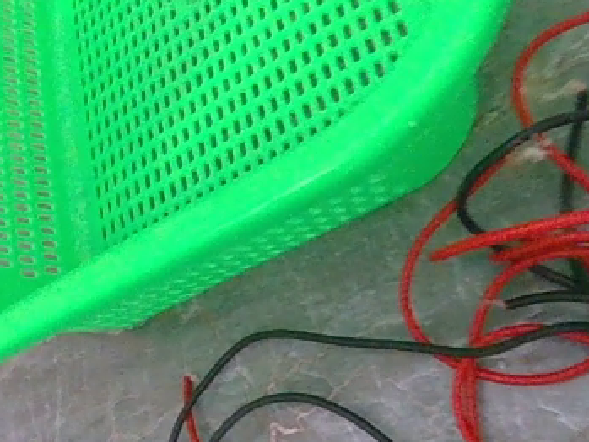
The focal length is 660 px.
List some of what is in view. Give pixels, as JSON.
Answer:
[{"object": "cables", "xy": [586, 299]}]

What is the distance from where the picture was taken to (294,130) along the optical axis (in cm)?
27.4

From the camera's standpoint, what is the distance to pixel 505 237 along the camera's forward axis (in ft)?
0.68

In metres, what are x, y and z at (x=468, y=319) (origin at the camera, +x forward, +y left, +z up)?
(0.221, -0.058, -0.033)

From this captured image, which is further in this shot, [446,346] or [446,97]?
[446,346]

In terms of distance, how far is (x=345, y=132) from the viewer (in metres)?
0.15

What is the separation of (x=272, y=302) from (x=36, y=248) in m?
0.12

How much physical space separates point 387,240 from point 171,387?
0.368 ft

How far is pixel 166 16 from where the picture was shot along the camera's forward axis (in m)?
0.34

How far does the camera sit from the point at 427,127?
0.15 metres

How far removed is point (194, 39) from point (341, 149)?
192mm

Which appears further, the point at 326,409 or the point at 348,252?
the point at 348,252

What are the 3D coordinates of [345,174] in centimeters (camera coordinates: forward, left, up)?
(15.3, -1.1, 1.0)

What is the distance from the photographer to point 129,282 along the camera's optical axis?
0.18 metres

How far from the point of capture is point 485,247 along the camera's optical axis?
226mm

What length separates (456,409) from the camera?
20.4 cm

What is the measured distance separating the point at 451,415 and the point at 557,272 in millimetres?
57

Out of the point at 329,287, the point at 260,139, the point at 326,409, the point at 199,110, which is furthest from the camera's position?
the point at 199,110
